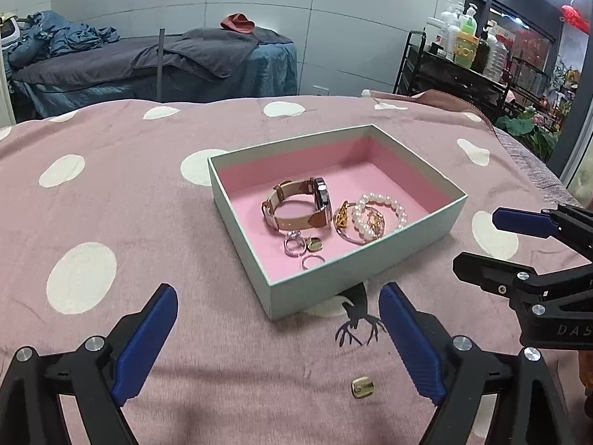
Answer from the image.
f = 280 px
- Looking at the tan-strap watch seen at x=314, y=186, how wide is it?
- Roughly 60 mm.
- I'd like to know which is nearer the camera: the pink-lined box seen at x=357, y=161 or the tan-strap watch seen at x=314, y=186.
- That's the tan-strap watch.
